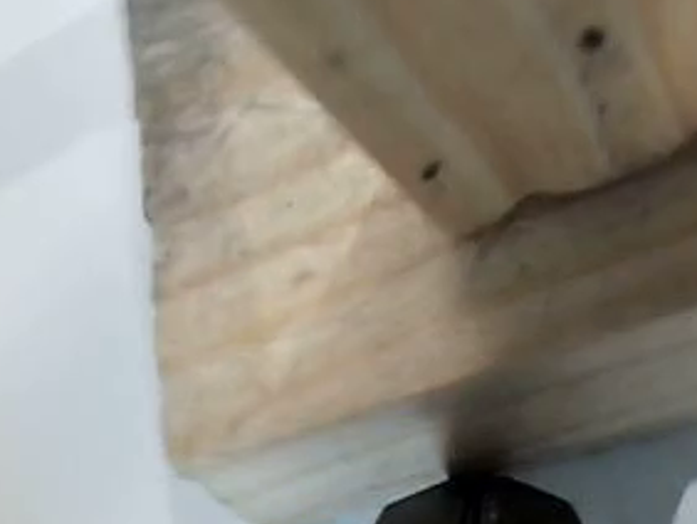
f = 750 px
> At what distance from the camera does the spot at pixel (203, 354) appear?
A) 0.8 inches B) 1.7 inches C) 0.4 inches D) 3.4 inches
D
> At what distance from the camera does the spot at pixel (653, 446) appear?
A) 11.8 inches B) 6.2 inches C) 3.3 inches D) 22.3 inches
C
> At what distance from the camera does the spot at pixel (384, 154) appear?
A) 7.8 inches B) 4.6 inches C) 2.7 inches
C
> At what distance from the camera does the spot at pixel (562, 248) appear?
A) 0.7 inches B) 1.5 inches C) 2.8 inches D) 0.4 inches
C
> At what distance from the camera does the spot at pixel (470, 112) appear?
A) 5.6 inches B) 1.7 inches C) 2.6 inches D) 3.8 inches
C
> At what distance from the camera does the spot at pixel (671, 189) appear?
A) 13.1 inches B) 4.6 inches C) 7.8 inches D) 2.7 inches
D
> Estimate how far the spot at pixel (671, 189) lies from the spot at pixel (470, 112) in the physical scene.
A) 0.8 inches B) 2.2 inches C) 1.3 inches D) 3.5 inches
A
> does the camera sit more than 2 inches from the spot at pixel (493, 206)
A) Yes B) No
A
